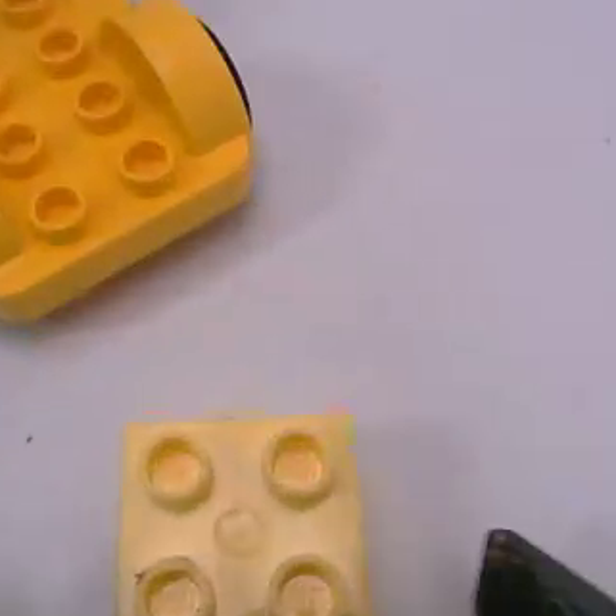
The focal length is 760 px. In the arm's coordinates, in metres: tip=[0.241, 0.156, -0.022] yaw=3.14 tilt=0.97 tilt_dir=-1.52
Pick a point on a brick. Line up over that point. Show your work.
Brick: pixel (246, 582)
Spot straight below the gripper: (211, 576)
Offset right in the image ≈ 0.005 m
Offset up in the image ≈ -0.001 m
Image right, in the arm's axes = (cos(yaw), sin(yaw)) = (cos(3.14), sin(3.14)) = (-1.000, 0.002)
Image up, in the arm's axes = (-sin(yaw), cos(yaw)) = (-0.002, -1.000)
Move = offset right · image right + offset up · image up = 0.005 · (-1.000, 0.002) + (-0.001) · (-0.002, -1.000) = (-0.005, 0.001) m
Goal = tip + move = (0.241, 0.156) + (-0.005, 0.001) = (0.236, 0.157) m
Distance to move = √((-0.005)² + 0.001²) = 0.005 m
Lined up before moving (within 0.02 m)? 0.005 < 0.02, so yes
